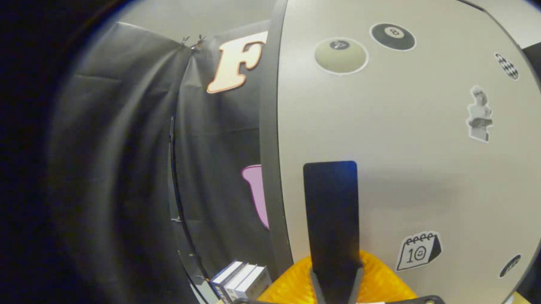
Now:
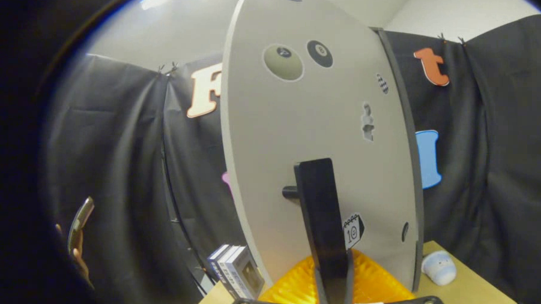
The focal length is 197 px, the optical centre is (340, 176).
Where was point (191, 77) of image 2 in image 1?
[219, 48]
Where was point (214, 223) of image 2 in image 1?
[224, 227]
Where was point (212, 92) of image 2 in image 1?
[243, 64]
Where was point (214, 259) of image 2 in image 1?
[219, 283]
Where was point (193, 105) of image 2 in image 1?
[215, 79]
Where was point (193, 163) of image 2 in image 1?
[206, 151]
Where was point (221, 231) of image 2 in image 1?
[233, 238]
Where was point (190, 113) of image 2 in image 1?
[210, 88]
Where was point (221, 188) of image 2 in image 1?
[239, 187]
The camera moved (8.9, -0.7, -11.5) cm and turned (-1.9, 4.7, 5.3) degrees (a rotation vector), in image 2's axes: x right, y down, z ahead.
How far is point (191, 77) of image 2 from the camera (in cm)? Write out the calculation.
In image 1: (219, 48)
Lens distortion: too large to triangulate
Depth by eye: about 48.8 cm
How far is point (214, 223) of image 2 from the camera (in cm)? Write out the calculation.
In image 1: (224, 227)
Lens distortion: too large to triangulate
Depth by eye: about 56.9 cm
